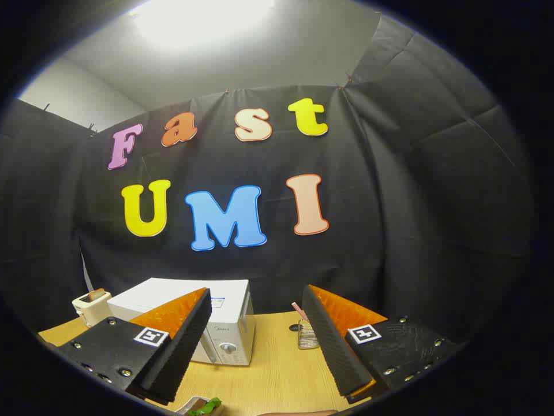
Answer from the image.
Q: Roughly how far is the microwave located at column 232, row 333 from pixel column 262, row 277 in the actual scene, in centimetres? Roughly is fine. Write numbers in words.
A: Forty-five centimetres.
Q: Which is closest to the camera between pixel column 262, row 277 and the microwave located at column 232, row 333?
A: The microwave located at column 232, row 333.
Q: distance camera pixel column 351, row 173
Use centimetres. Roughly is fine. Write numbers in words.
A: Seventy-five centimetres.
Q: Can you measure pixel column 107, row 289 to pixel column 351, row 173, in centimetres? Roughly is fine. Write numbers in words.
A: One hundred fifty centimetres.
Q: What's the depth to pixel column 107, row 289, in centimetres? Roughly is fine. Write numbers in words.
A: Sixty-seven centimetres.
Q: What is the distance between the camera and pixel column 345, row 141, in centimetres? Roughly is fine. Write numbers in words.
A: Seventy-seven centimetres.
